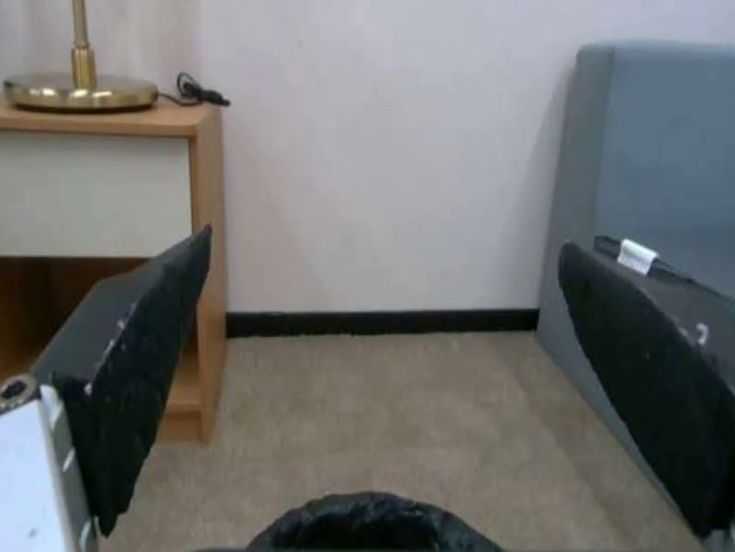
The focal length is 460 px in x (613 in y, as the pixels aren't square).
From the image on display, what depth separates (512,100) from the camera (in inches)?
42.41

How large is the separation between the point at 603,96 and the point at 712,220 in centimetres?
32.0

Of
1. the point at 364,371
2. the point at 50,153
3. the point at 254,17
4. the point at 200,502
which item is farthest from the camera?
the point at 364,371

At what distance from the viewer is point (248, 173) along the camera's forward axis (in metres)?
1.02

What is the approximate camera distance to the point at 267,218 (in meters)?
1.06

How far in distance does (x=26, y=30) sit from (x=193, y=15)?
0.32 metres

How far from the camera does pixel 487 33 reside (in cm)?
102.3

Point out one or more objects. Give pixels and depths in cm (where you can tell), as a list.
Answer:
- sofa (683, 190): 101.7 cm
- bin (373, 520)
- nightstand (70, 227): 67.1 cm

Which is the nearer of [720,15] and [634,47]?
[634,47]

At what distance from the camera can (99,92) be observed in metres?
0.68

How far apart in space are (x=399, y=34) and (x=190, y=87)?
451 mm

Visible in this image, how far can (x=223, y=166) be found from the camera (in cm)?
99.1

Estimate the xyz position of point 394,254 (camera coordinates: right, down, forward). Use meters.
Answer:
(0.069, -0.040, 1.139)

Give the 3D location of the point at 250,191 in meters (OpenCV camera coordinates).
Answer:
(-0.265, -0.145, 1.032)

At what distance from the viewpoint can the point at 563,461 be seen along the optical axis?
879 millimetres

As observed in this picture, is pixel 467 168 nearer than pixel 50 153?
No

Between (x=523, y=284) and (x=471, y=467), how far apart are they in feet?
1.67

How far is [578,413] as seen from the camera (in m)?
1.00
